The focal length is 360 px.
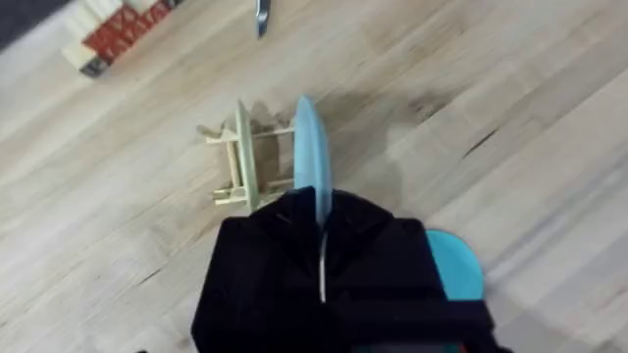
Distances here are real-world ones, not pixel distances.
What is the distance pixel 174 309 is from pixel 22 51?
1.142ft

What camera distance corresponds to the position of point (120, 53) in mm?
412

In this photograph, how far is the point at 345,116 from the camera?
0.411 meters

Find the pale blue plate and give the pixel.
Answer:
[313,152]

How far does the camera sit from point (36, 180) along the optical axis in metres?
0.411

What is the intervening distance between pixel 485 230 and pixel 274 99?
28.2 cm

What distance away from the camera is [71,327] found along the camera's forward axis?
0.404 m

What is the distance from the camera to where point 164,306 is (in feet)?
1.326

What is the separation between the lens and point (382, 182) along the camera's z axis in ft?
1.338

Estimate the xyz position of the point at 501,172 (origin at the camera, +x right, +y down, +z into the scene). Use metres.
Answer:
(0.208, 0.001, 0.407)

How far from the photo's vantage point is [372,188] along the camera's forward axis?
1.337ft

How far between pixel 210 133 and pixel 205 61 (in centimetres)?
8.6

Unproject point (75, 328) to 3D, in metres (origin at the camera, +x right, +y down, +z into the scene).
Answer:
(-0.274, 0.178, 0.404)

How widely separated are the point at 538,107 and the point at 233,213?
368 millimetres

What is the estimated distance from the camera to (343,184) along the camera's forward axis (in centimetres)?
40.8
